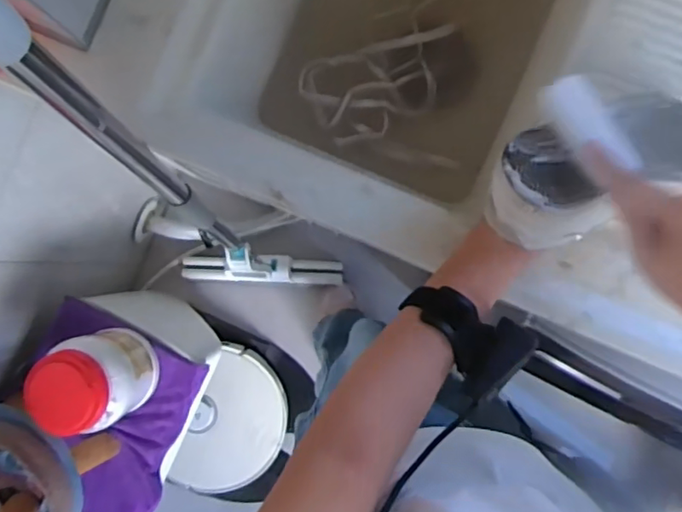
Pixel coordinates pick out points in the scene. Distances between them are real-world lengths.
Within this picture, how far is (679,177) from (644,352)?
6.52 inches

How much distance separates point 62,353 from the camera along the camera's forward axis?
0.841 m

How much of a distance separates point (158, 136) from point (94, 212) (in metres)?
0.744

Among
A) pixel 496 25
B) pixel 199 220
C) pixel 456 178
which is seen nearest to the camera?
pixel 456 178

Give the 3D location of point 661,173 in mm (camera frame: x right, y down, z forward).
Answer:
(261, -67, 481)

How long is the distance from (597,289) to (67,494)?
76.1 centimetres

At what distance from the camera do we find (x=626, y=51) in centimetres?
56.1

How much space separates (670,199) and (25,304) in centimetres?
101.8

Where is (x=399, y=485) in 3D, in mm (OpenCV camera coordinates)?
(42, 168, 425)

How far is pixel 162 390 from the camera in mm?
1005

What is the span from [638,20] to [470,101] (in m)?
0.206

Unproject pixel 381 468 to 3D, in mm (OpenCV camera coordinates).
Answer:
(28, 149, 409)

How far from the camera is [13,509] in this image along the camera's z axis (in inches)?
31.45

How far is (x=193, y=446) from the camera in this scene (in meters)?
1.347

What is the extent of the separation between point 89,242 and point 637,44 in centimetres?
104.5

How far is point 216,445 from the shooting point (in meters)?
1.388

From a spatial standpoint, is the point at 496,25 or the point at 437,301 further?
the point at 496,25

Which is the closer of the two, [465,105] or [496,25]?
[465,105]

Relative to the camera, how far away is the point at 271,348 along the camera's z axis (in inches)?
57.05

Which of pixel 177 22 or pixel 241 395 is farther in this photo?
pixel 241 395

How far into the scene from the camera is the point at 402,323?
45.0 cm

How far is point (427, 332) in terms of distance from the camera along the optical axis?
17.79 inches

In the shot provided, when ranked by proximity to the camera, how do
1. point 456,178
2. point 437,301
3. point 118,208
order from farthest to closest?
point 118,208
point 456,178
point 437,301
